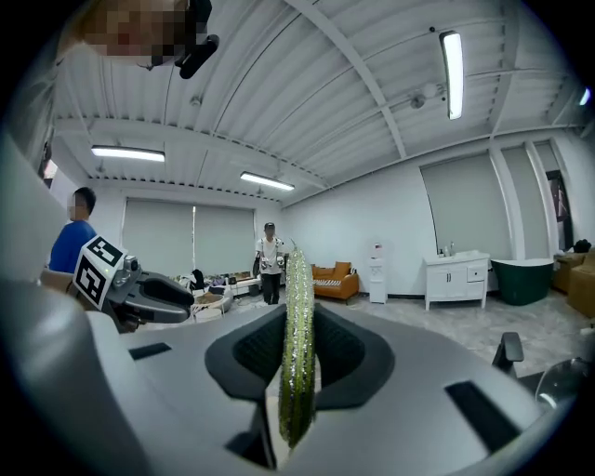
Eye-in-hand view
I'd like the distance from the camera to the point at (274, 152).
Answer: Maybe 225 cm.
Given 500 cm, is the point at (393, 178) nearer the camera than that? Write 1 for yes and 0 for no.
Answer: 1
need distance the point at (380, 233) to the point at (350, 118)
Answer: I'd say 218 cm.
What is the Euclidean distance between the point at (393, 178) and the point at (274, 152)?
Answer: roughly 240 cm
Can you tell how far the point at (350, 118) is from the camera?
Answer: That's 155 cm.
